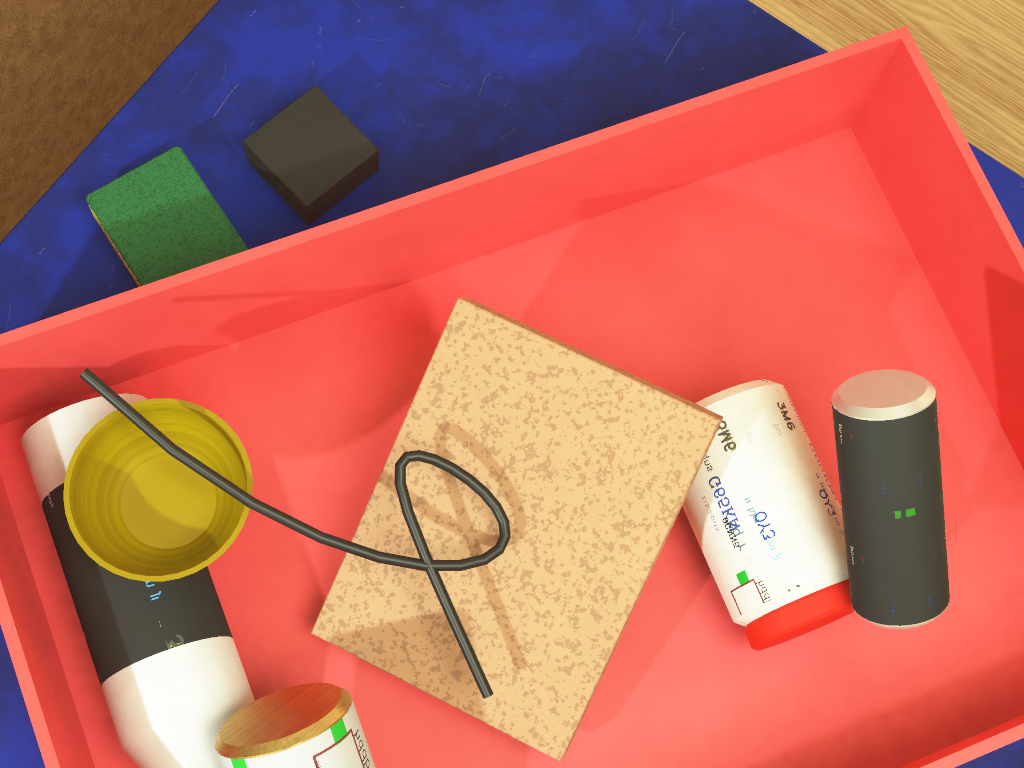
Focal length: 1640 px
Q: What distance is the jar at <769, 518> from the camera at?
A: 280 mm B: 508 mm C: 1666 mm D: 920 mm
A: D
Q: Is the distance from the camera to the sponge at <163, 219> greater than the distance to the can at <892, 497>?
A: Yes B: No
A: A
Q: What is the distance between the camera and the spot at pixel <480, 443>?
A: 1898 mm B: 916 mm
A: B
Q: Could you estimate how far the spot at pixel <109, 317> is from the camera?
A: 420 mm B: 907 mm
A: B
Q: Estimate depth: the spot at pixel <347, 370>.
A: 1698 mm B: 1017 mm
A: B
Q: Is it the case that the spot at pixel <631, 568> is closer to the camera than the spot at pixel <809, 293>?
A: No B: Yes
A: B
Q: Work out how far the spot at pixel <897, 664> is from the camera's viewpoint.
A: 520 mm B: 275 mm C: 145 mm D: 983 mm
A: D
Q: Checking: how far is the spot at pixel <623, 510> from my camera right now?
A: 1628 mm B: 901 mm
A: B
